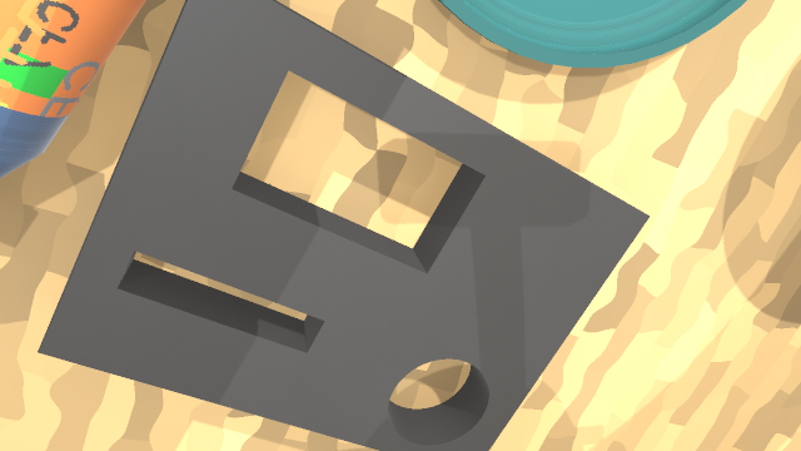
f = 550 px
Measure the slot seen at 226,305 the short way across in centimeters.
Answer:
1.2 cm
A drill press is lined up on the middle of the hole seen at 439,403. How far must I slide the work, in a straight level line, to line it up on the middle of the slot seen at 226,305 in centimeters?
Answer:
8.0 cm
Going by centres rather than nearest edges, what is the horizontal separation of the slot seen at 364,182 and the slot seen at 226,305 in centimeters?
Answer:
5.4 cm
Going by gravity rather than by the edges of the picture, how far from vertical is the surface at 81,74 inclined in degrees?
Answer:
15°
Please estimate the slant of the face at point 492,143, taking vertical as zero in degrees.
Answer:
90°
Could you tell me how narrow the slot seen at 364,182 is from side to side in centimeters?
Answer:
3.5 cm
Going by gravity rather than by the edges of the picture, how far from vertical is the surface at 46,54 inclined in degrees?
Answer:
44°
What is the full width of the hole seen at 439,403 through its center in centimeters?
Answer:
3.6 cm
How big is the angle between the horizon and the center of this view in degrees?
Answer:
65°
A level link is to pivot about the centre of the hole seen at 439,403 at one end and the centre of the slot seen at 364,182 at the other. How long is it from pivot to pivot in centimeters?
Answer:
8.5 cm
